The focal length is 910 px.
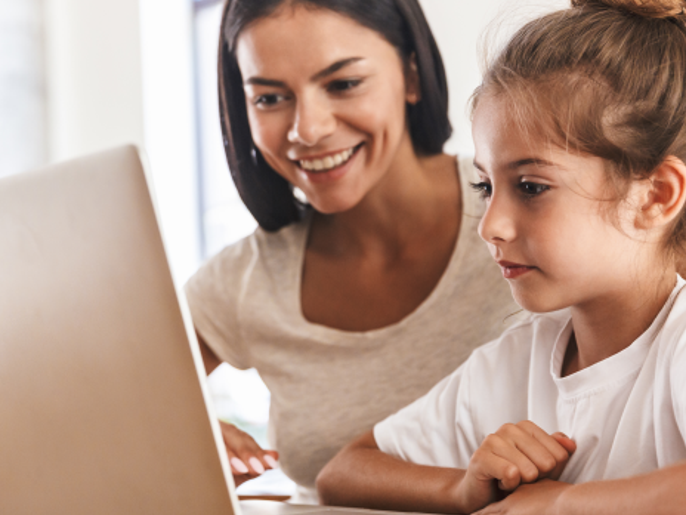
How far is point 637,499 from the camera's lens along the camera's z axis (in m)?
0.64

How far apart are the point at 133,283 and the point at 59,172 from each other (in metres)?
0.09

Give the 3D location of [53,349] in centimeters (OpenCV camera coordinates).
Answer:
(-19, 6, 60)

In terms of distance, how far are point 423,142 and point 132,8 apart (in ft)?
6.96

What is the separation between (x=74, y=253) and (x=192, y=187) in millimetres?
2978

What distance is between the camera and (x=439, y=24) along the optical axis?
264 cm

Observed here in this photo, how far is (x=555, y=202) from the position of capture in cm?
83

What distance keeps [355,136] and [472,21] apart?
1346 millimetres

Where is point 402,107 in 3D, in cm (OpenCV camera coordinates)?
(9, -23, 142)

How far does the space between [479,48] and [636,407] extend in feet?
1.54

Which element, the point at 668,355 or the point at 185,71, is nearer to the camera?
the point at 668,355

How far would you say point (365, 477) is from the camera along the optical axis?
1.00 metres

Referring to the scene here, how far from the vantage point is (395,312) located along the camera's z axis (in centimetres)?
142

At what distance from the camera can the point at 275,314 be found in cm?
144

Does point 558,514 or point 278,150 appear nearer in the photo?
point 558,514

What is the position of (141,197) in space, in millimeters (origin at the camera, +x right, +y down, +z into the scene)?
(-115, -34, 516)

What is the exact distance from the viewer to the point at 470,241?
1.38 meters

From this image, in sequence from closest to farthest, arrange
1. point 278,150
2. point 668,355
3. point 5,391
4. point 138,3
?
point 5,391 < point 668,355 < point 278,150 < point 138,3

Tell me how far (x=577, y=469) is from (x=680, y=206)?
0.88ft

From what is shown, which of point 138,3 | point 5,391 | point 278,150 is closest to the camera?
point 5,391

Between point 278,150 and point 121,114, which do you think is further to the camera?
point 121,114

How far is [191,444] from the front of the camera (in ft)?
1.75

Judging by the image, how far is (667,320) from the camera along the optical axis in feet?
2.68
